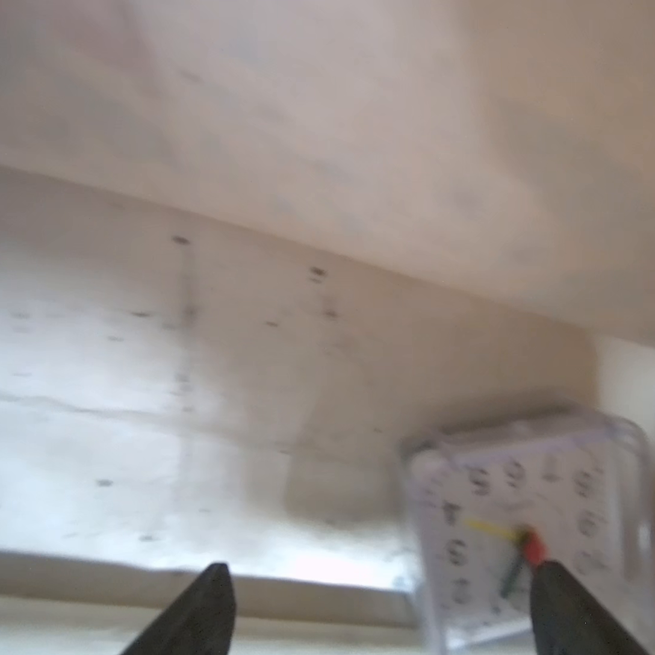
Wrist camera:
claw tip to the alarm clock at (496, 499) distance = 4.3cm
